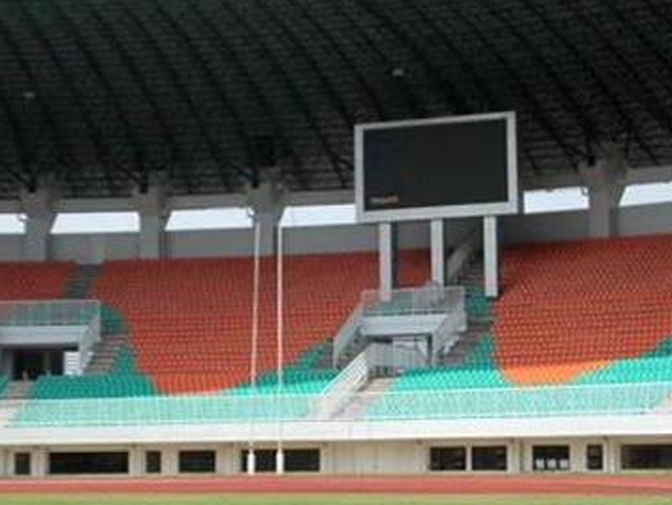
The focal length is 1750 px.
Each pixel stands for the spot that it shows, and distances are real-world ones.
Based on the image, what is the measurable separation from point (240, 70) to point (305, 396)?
13147 mm

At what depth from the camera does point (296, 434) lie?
167 feet

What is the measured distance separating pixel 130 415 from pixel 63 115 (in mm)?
14874

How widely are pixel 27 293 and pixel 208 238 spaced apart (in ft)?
24.1

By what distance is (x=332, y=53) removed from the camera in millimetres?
57364

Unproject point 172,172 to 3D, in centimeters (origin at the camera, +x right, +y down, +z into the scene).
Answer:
(-621, -304, 6687)

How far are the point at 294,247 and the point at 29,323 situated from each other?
35.4ft

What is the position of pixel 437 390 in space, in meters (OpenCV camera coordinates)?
(2.87, 3.90, 49.50)

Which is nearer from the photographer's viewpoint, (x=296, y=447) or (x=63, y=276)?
(x=296, y=447)

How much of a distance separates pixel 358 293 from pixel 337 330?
8.72 feet

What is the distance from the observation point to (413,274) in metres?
61.7

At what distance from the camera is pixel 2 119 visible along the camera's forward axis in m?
63.7

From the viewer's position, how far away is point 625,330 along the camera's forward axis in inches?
2101

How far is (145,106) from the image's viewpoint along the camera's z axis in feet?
205

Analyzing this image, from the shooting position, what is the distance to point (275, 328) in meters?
59.9

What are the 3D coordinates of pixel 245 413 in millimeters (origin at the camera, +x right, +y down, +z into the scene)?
(-2619, 4673, 51229)

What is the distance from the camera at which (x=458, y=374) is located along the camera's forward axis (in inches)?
2049

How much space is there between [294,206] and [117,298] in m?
7.71

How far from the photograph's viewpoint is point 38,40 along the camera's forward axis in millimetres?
57286

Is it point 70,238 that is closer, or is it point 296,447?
point 296,447
